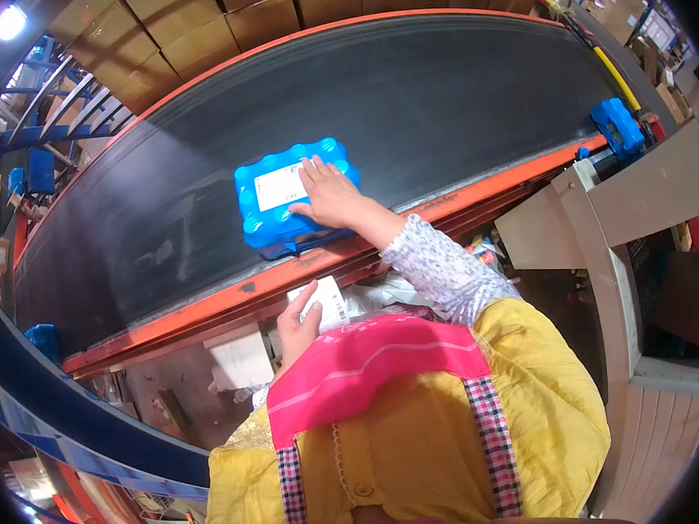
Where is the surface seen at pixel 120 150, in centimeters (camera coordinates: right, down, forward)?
(-94.1, -44.9, 72.9)

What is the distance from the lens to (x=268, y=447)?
8.50 inches

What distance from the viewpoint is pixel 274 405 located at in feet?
0.865

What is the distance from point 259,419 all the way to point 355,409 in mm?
126

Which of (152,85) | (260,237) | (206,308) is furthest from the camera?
(152,85)

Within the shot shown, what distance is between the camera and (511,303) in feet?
0.843

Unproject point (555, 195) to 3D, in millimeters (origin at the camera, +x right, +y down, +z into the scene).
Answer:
(789, -241, 775)

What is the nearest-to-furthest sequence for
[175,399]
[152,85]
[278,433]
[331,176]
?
[278,433] < [331,176] < [152,85] < [175,399]

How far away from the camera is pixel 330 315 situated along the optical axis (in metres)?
0.425

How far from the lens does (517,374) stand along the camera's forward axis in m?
0.180

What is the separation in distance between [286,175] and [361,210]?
0.185m

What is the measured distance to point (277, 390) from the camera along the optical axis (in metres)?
0.287

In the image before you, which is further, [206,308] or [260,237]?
[206,308]

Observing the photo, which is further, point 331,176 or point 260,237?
point 260,237

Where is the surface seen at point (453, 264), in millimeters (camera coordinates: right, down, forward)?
(139, 4, 340)

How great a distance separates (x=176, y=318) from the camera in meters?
0.608

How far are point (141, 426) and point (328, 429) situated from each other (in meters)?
0.590

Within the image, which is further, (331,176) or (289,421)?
(331,176)

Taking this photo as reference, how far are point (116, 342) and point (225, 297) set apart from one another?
50.6 centimetres

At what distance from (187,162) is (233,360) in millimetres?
1013

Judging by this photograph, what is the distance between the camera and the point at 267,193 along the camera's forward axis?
0.479 m

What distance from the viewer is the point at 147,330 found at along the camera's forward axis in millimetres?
611

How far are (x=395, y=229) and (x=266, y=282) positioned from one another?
0.353 m
